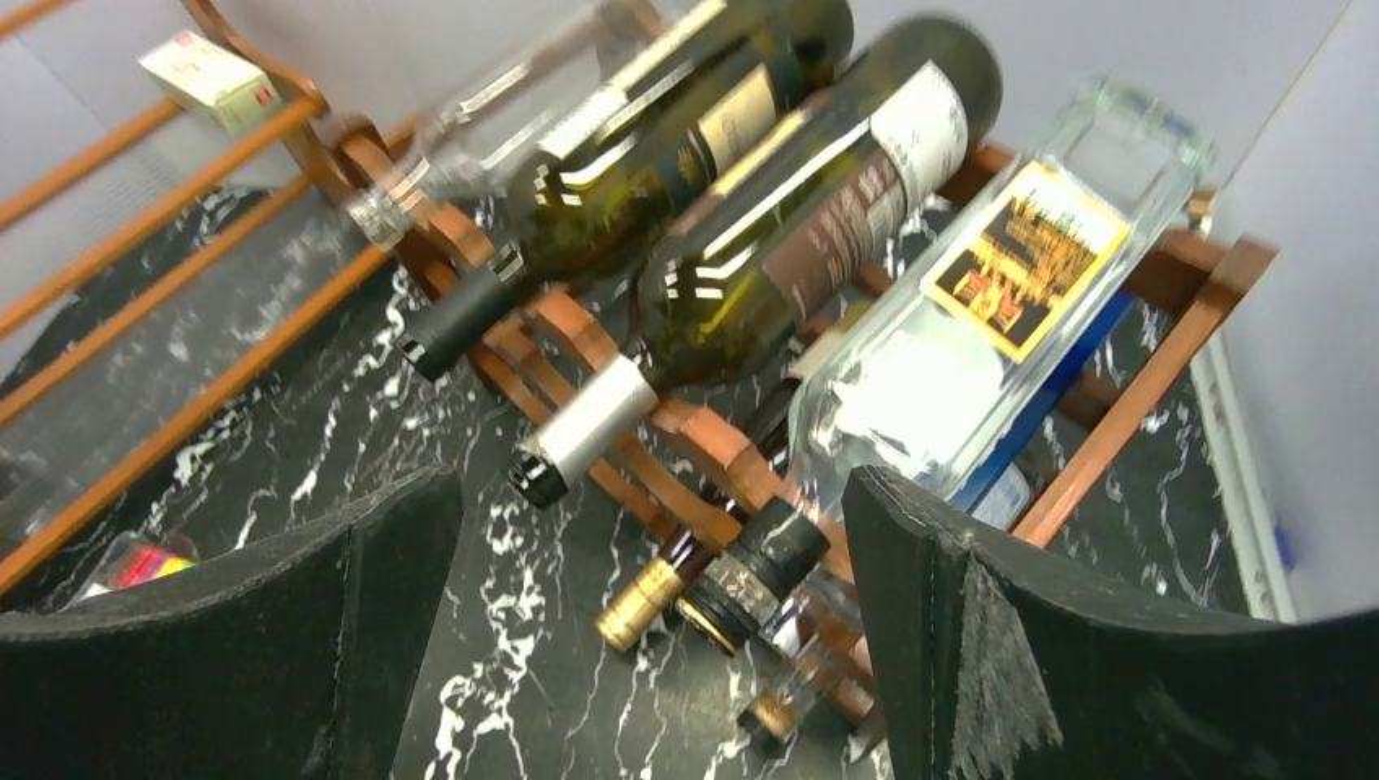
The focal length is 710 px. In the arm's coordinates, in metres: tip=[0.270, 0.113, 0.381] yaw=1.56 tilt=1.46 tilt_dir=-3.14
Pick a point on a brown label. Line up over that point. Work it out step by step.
Brown label: pixel (839, 234)
Going straight down, the gripper lands at: (711, 624)
Error right in the image ≈ 0.062 m
Error up in the image ≈ 0.152 m
Image right, in the arm's axes = (cos(yaw), sin(yaw)) = (cos(1.56), sin(1.56)) = (0.011, 1.000)
Image up, in the arm's axes = (-sin(yaw), cos(yaw)) = (-1.000, 0.011)
Move = error right * image right + error up * image up = 0.062 * (0.011, 1.000) + 0.152 * (-1.000, 0.011) = (-0.151, 0.064) m
Target = tip + move = (0.270, 0.113) + (-0.151, 0.064) = (0.119, 0.177) m
Distance to move = sqrt((-0.151)^2 + 0.064^2) = 0.164 m
Lined up to begin with (within 0.02 m)? 0.164 >= 0.02, so no
